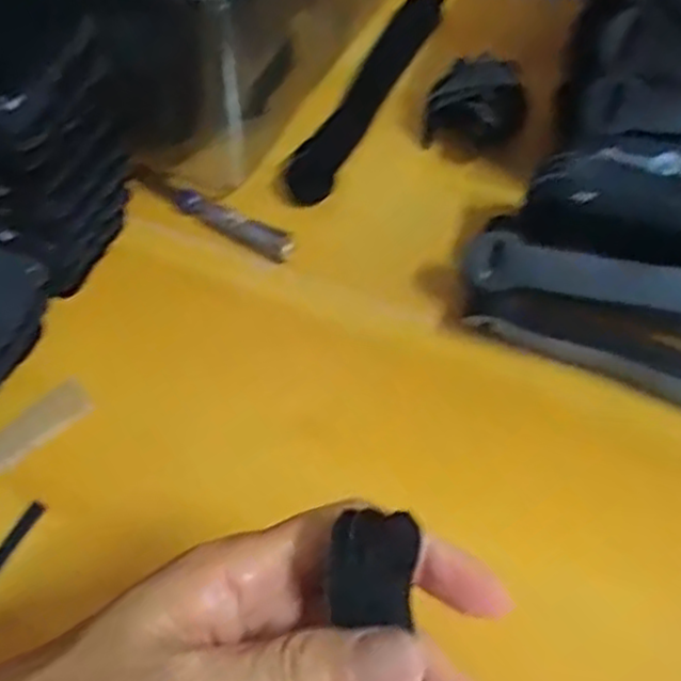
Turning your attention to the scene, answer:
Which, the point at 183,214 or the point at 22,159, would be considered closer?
the point at 22,159

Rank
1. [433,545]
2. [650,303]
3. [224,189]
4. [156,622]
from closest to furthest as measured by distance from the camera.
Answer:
[156,622] < [433,545] < [650,303] < [224,189]

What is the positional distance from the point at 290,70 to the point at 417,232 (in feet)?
0.495

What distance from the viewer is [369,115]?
51.4cm

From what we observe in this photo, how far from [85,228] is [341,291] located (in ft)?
0.458

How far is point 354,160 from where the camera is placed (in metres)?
0.487

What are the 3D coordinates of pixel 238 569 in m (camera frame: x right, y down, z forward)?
(-0.026, 0.060, 0.197)

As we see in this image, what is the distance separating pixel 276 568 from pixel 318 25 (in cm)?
45.0

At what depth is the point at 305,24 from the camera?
0.560m

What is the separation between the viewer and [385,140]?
0.502 metres

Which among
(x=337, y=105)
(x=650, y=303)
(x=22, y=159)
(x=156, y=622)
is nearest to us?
(x=156, y=622)

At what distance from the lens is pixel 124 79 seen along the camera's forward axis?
1.305 ft

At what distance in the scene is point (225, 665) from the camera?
17.8 cm

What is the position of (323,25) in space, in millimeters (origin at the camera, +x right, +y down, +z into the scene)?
(-13, -210, 557)

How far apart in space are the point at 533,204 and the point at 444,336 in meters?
0.080

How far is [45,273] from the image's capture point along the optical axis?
0.387m

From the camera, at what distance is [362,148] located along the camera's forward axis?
494mm

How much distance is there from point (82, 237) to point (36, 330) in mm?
57

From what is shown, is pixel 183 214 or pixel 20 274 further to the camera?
pixel 183 214

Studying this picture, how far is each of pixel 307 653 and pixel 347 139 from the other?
37.5 centimetres

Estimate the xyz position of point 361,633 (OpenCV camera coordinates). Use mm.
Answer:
(5, 69, 180)

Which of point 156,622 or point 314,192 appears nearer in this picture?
point 156,622

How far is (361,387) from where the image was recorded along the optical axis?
0.413 meters
